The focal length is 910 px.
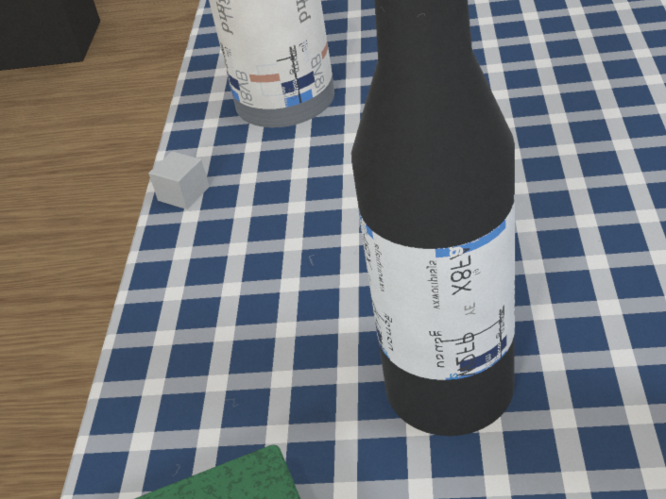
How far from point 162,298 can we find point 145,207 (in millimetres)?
83

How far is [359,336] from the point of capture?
0.457m

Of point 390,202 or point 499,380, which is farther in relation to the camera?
point 499,380

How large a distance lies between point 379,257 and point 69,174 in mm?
1569

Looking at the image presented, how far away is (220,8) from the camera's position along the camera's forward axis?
21.77 inches

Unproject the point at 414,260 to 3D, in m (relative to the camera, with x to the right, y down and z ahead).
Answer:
(0.030, 0.004, 0.335)

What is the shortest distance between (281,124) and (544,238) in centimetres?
19.9

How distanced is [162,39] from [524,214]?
1.807 meters

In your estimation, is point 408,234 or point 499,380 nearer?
point 408,234

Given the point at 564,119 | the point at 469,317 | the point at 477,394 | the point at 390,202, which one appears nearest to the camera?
the point at 390,202

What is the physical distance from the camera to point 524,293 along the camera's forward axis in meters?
0.463

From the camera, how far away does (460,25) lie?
290 mm

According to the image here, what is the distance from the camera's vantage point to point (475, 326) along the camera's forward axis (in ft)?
1.181

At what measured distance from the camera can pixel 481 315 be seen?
357 millimetres

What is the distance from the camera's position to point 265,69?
1.872ft

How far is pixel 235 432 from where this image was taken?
423 mm

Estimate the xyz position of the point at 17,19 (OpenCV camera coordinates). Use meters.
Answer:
(-0.722, -0.528, 2.063)

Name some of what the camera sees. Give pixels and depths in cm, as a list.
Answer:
- cube [179, 179]: 53.5 cm
